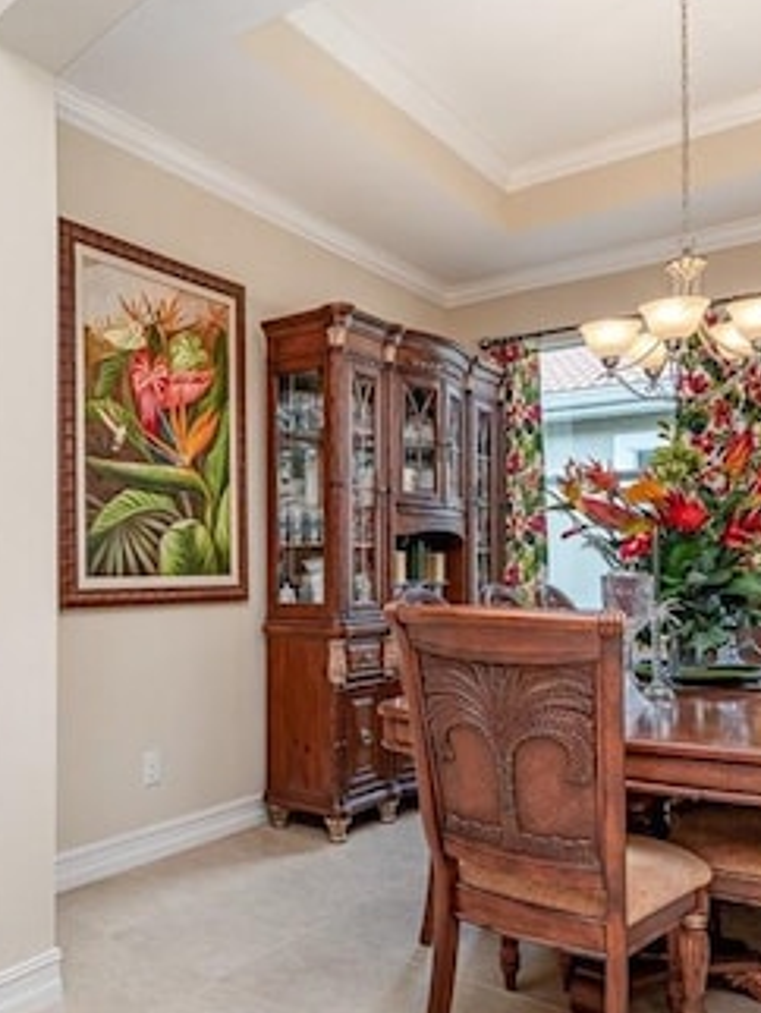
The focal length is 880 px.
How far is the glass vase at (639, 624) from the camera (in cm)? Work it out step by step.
Edges: (621, 570), (669, 699)
Actual size ≈ 38.4 cm
Apparent size = √((669 - 621)² + (699 - 570)²) = 138 px
Depth = focal length · actual size / apparent size = 880 · 38.4 / 138 = 244.9 cm
